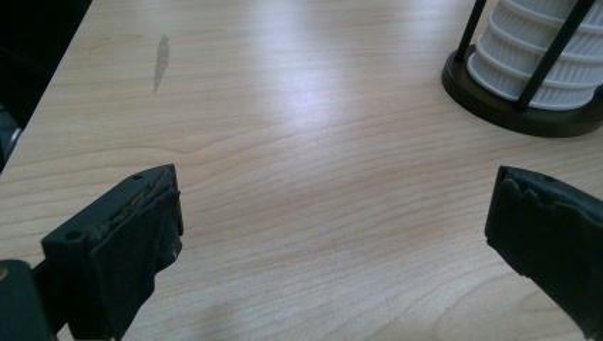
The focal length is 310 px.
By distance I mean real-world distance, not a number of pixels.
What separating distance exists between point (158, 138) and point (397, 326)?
15.3 centimetres

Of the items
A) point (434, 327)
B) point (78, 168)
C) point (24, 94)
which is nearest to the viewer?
point (434, 327)

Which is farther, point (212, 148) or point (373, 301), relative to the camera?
point (212, 148)

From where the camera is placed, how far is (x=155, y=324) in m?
0.109

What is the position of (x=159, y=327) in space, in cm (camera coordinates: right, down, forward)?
(-5.0, 5.5, 10.8)

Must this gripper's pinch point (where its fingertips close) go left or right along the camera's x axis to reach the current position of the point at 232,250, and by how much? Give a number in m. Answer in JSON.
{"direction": "left", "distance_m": 0.039}

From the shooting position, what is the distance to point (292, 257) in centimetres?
12.9

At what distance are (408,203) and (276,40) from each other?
0.192 metres

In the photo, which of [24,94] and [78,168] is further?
[24,94]

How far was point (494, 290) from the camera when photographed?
0.122 meters

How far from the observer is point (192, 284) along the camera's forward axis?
11.9 cm

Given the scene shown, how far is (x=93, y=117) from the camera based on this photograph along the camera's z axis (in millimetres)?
188

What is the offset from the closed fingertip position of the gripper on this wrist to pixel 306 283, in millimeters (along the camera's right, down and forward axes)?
(-8, 37, 8)

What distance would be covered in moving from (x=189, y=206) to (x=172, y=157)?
3.7 cm

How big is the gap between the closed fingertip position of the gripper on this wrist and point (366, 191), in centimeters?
4.8

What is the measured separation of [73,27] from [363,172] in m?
1.294

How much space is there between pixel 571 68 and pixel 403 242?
0.142 m

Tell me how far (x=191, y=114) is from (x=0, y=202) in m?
0.100

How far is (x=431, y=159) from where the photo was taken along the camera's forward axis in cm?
17.3

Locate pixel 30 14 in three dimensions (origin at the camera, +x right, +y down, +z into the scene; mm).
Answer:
(-873, -503, 991)

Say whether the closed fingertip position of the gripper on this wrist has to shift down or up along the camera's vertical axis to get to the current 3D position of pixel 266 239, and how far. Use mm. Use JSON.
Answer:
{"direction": "down", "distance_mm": 22}

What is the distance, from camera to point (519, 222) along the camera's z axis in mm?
77

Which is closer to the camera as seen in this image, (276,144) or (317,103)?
(276,144)

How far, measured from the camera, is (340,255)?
13.0cm

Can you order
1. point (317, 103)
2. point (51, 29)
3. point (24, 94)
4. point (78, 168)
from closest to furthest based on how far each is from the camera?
point (78, 168) → point (317, 103) → point (51, 29) → point (24, 94)

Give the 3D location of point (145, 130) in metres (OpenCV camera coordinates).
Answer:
(-0.092, -0.024, 0.181)

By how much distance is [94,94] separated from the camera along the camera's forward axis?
0.673 feet
